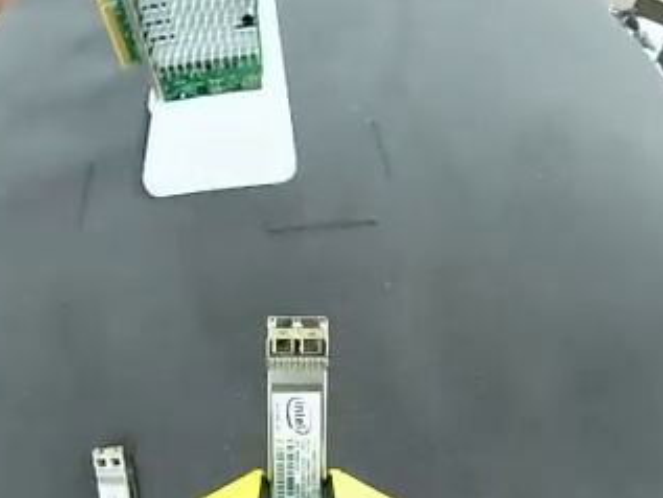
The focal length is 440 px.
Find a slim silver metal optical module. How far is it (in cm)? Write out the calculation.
Pixel: (295, 340)
Edge pixels: (268, 429), (325, 429)
Apparent size = 325 − 268 = 57 px
Actual size ≈ 1.4 cm
Distance = focal length × actual size / apparent size = 440 × 1.4 / 57 = 10.8 cm
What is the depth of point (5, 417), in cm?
17.3
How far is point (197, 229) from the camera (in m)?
0.208
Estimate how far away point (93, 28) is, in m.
0.287
